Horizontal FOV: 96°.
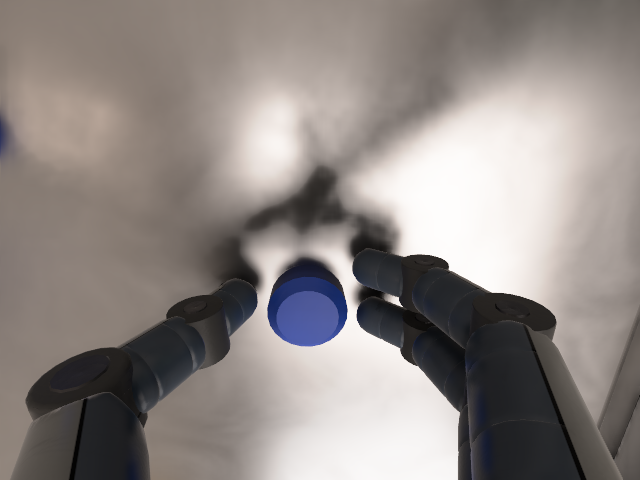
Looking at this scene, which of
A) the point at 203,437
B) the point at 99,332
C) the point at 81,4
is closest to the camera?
the point at 81,4

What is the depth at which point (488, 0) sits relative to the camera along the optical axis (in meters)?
0.100

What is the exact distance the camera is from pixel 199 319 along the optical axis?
9.3 centimetres

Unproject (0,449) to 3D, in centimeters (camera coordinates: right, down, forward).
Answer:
(-17.1, 11.2, 15.5)

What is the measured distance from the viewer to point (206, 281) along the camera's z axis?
129 mm

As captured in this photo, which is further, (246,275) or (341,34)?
(246,275)

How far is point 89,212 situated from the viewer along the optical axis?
11.7cm

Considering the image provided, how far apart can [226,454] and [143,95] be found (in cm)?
18.3

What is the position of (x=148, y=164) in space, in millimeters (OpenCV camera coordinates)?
(-66, -29, 112)

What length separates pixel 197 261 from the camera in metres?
0.126

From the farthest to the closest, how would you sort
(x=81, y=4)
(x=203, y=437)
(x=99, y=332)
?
1. (x=203, y=437)
2. (x=99, y=332)
3. (x=81, y=4)

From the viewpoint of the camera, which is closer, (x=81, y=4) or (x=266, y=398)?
(x=81, y=4)

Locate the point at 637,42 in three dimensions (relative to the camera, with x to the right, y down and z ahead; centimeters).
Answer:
(11.6, -7.2, 10.5)

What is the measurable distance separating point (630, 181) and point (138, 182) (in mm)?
202

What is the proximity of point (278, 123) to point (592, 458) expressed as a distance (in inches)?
4.50

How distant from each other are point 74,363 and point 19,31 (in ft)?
0.363

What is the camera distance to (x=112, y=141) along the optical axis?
0.357ft

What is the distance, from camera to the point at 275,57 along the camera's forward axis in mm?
102

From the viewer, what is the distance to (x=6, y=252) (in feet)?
0.397

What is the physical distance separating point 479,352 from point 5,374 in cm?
20.6

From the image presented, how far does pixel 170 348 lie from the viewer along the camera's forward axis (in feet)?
0.275

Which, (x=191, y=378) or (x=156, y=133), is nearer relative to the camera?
(x=156, y=133)

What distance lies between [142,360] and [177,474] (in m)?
0.140
